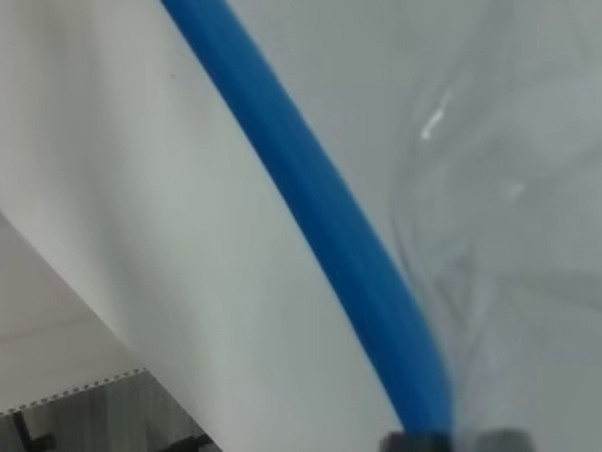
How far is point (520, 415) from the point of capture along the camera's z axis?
13.45 inches

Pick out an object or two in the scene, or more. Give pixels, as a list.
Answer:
- blue strip (231, 99)

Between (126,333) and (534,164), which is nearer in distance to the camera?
(534,164)

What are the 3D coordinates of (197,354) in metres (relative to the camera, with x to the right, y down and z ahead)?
(-0.046, 0.058, 0.542)

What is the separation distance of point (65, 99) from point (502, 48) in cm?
33.9

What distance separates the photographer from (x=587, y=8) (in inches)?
11.52

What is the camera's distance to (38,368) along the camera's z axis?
4.811ft

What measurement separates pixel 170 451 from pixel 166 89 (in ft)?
3.474

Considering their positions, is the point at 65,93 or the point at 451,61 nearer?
the point at 451,61

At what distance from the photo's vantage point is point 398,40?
14.31 inches

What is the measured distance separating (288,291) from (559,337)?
152 mm

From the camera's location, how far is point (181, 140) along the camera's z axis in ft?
1.662

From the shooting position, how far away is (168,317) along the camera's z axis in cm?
56.2

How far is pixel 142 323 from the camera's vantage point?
59.1cm

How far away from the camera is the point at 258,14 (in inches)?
16.81

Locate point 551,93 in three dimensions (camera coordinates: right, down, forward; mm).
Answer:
(66, -35, 309)

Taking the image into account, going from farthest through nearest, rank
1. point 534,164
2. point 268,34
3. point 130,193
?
point 130,193, point 268,34, point 534,164

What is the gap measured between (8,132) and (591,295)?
0.471 meters
